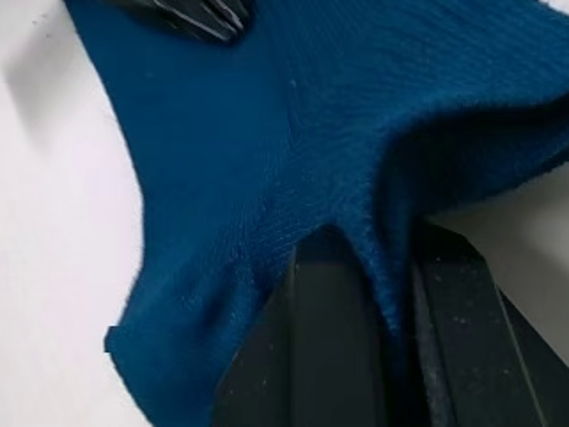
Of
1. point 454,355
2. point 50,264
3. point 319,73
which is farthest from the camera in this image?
point 50,264

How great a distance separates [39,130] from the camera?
0.626 ft

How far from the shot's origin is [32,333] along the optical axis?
0.545 ft

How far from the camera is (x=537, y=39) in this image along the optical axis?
9.8cm

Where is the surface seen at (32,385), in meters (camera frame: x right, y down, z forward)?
(-0.056, 0.038, 0.160)

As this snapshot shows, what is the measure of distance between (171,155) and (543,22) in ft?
0.26

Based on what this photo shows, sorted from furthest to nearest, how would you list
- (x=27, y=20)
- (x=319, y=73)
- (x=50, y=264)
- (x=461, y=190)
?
(x=27, y=20)
(x=50, y=264)
(x=319, y=73)
(x=461, y=190)

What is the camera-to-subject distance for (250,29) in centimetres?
14.6

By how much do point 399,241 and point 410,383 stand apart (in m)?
0.02

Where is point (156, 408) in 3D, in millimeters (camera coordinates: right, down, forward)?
(-22, 33, 122)

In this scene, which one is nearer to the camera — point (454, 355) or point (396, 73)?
point (454, 355)

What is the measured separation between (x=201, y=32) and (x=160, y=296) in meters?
0.06

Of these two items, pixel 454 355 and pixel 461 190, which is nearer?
pixel 454 355

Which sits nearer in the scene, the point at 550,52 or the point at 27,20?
the point at 550,52

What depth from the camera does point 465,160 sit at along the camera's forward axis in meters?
0.09

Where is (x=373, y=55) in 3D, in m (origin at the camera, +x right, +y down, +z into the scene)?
(0.015, -0.028, 0.120)

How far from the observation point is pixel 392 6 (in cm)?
12.3

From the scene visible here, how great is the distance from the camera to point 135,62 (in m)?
0.17

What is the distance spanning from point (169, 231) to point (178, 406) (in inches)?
1.41

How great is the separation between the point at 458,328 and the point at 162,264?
3.09 inches

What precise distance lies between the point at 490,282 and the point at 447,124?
0.02 meters

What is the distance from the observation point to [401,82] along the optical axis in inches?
4.31

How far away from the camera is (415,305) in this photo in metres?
0.07
